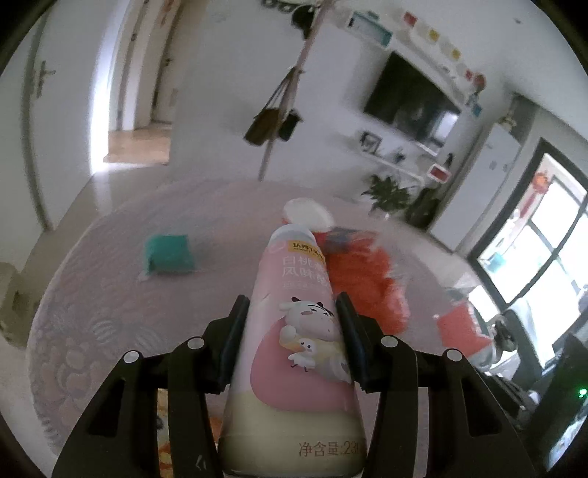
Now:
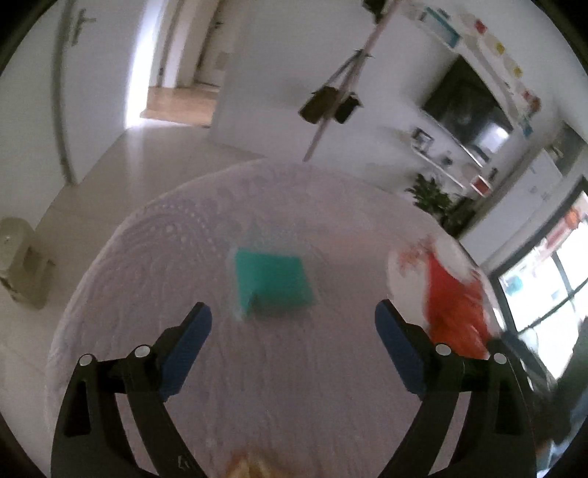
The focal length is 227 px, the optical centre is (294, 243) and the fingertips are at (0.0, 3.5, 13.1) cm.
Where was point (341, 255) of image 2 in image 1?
[233, 236]
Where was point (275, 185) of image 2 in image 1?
[188, 195]
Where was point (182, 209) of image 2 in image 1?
[118, 220]
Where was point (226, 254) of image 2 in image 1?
[143, 244]
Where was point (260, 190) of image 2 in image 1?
[176, 199]
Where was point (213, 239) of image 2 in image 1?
[136, 236]
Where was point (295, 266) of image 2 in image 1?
[184, 242]
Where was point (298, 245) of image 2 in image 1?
[197, 233]
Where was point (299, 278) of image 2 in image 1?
[185, 249]
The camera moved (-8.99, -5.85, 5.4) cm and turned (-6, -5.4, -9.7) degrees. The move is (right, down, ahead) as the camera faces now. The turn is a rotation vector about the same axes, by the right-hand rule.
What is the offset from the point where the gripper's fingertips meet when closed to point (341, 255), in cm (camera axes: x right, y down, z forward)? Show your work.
In image 1: (233, 236)
Lens distortion: small
Corrected for the turn = (233, 236) rotated by (6, 5.4, 9.7) degrees = (259, 204)
Disparity in x = 259 - 341 = -82 px
Pixels from centre = 259 - 294 = -35 px
Depth = (focal length * move right - pixels from centre * move ahead) / disparity = (227 * (-8.99) - (-35) * 5.4) / (-82) = (-2040.73 - (-189)) / (-82) = -1851.73 / (-82) = 22.6 cm
Right of the camera = (x - centre x) * depth / focal length = (341 - 294) * 22.6 / 227 = 4.7 cm
Down from the camera = (y - centre y) * depth / focal length = (255 - 243) * 22.6 / 227 = 1.2 cm
Offset = (right, down, depth) - fingertips = (4.7, 1.2, 22.6) - (0.0, 3.5, 13.1) = (4.7, -2.3, 9.5) cm
Between the fingers? no
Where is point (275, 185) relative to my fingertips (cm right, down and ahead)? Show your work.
In image 1: (188, 195)
Lens distortion: too large to triangulate
Depth: about 24.5 cm
Right of the camera = (x - centre x) * depth / focal length = (275 - 294) * 24.5 / 227 = -2.1 cm
Down from the camera = (y - centre y) * depth / focal length = (185 - 243) * 24.5 / 227 = -6.3 cm
Offset = (right, down, depth) - fingertips = (-2.1, -6.3, 24.5) - (0.0, 3.5, 13.1) = (-2.1, -9.8, 11.4) cm
Between the fingers? no
